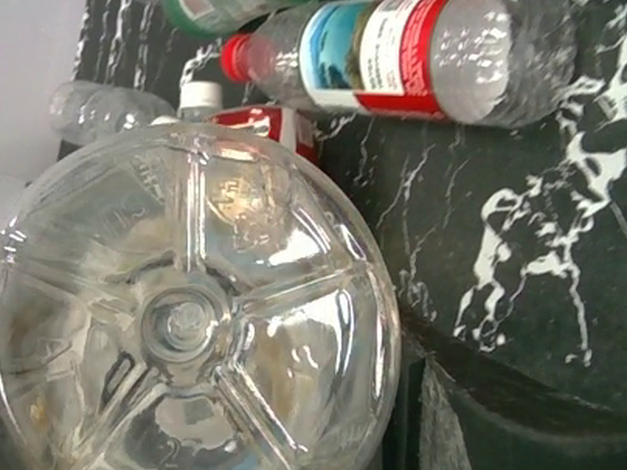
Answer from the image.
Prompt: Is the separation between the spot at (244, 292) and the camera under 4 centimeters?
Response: no

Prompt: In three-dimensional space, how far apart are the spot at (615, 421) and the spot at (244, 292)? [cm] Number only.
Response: 4.9

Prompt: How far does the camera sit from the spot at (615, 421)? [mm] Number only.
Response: 77

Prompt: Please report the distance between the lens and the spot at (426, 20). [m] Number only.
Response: 0.309

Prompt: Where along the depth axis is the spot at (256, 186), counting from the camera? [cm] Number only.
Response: 10.1

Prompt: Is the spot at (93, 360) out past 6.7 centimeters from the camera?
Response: yes

